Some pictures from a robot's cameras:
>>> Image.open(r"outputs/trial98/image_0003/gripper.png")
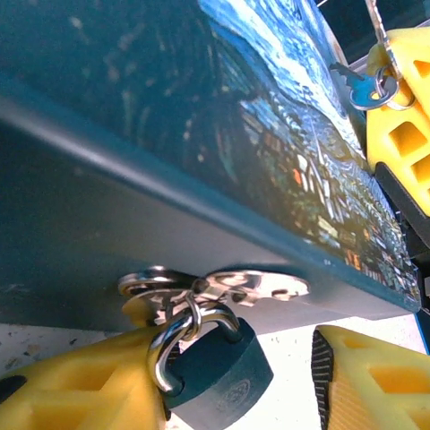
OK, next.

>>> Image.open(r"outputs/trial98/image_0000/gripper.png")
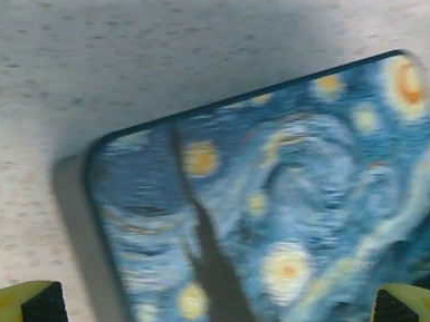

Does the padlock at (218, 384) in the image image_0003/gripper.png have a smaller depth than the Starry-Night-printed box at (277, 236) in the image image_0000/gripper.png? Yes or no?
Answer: Yes.
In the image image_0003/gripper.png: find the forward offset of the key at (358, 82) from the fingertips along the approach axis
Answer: 0.054 meters.
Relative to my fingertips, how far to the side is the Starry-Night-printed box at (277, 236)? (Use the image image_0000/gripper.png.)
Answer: Right by 0.023 meters.
